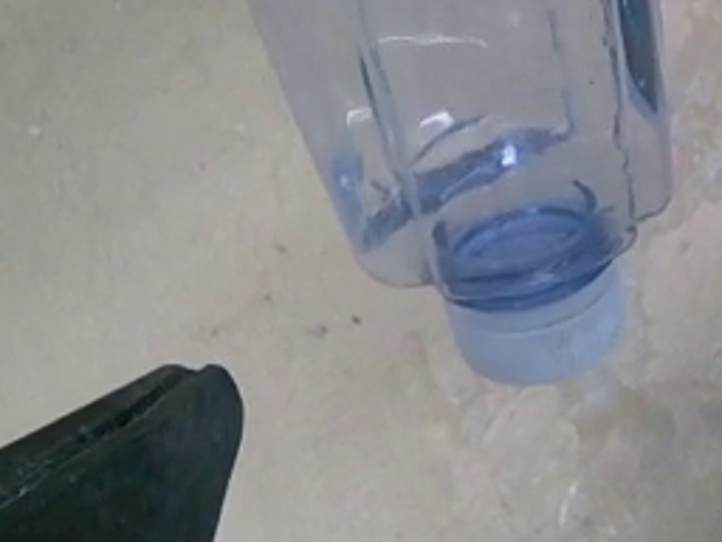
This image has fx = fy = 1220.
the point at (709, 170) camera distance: 45 cm
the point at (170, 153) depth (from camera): 41 cm
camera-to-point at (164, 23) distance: 42 cm
